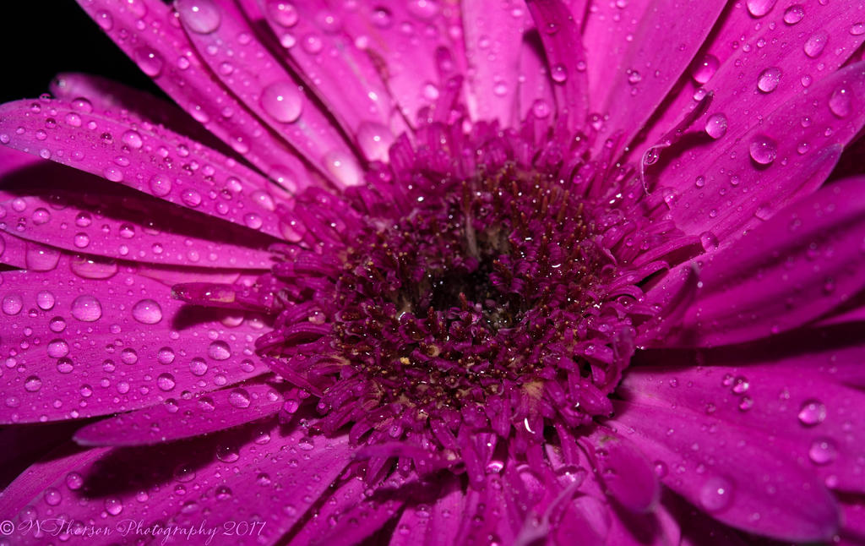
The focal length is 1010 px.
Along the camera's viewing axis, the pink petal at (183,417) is 8.6 cm out.
